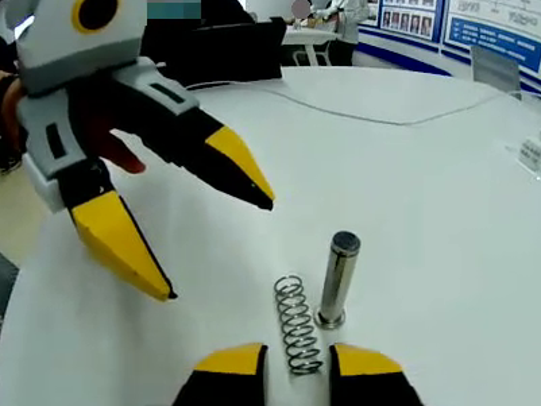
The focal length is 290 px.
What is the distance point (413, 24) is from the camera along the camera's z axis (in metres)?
2.287

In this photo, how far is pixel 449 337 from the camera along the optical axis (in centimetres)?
11.7

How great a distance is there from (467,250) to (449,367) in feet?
0.309

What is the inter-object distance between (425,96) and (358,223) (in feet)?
1.445

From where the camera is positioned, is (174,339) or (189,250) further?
(189,250)

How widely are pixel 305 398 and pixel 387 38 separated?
11.851ft

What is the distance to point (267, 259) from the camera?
0.170m

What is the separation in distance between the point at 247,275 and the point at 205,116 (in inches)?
3.62

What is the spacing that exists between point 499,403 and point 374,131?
307 millimetres

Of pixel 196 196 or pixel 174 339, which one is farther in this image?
pixel 196 196

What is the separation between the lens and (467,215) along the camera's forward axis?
195 millimetres

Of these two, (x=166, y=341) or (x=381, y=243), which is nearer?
(x=166, y=341)

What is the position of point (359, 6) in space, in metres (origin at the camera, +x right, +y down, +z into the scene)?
(0.680, -1.631, 1.844)

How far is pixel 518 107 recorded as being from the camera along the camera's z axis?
557mm

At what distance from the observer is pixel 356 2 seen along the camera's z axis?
1827 millimetres

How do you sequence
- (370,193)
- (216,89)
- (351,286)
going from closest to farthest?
(351,286) < (370,193) < (216,89)

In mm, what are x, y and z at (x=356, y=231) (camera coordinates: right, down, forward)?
(59, 19, 187)

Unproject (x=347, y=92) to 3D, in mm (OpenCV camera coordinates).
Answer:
(129, -193, 454)

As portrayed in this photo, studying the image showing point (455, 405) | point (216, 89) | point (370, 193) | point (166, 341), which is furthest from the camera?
point (216, 89)

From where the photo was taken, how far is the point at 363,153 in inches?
10.84

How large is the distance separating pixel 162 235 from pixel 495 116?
0.618 meters

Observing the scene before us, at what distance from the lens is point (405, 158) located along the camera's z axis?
0.880ft

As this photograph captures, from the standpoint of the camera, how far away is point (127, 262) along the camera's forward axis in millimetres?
85
